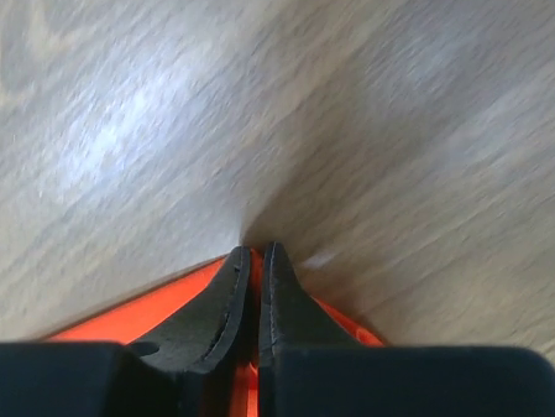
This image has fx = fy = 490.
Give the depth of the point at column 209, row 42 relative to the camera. 12.1 cm
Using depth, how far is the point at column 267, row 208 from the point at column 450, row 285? 6.0 cm
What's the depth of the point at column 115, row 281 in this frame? 16.3 cm
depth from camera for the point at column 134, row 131 13.5 cm
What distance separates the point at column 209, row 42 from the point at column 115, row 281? 8.6 cm
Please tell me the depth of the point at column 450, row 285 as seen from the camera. 14.9 cm
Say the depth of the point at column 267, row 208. 14.3 cm
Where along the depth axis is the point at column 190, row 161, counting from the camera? 13.8 cm
